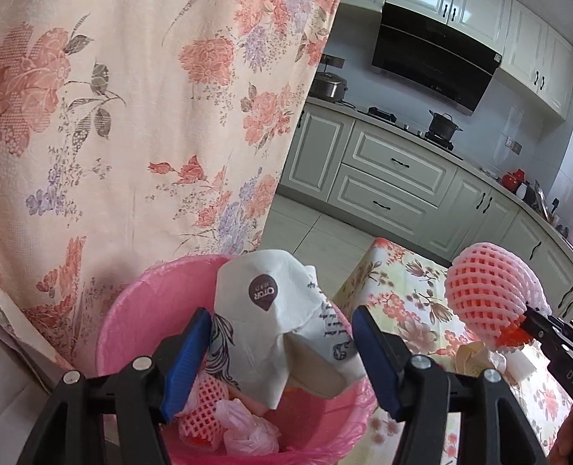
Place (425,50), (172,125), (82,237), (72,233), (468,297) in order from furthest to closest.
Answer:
(425,50) → (172,125) → (82,237) → (72,233) → (468,297)

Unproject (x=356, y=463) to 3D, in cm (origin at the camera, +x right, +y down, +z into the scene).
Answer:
(7.5, 23.6, 18.4)

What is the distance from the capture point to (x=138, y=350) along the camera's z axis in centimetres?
23.3

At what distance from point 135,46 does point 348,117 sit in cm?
160.1

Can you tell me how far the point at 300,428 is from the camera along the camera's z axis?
0.815 ft

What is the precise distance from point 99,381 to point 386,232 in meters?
1.907

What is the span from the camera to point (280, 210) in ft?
6.048

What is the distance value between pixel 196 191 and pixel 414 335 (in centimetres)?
40.0

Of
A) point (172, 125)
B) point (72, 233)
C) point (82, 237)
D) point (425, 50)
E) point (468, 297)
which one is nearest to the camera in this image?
point (468, 297)

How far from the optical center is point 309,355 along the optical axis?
0.099 metres

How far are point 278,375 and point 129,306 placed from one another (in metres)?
0.185

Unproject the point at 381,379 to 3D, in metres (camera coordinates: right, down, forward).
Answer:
(0.032, 0.049, 0.074)

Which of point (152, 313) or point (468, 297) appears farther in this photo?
point (152, 313)

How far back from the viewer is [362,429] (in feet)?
0.497

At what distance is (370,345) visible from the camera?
88mm

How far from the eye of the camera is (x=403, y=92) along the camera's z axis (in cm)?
175.7

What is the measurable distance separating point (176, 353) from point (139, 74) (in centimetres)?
26.1

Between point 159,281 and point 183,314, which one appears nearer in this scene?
point 159,281

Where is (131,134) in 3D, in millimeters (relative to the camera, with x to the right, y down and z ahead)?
(-164, -107, 230)

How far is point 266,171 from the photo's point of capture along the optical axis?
60.3 centimetres

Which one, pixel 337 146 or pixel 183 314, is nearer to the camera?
pixel 183 314

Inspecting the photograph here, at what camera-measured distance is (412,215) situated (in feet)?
5.469

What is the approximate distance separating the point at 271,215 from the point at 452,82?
1736mm
